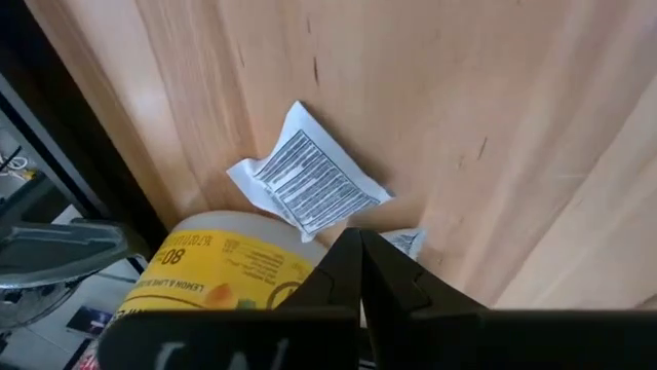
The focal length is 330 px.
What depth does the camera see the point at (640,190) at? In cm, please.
10.1 cm.
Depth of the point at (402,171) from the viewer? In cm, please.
11.6 cm.
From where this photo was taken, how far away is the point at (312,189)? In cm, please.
12.2 cm.
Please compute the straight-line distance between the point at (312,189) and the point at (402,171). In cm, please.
3.3 cm.
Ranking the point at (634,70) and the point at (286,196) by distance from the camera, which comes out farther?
The point at (286,196).
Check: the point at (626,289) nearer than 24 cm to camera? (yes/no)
Yes.
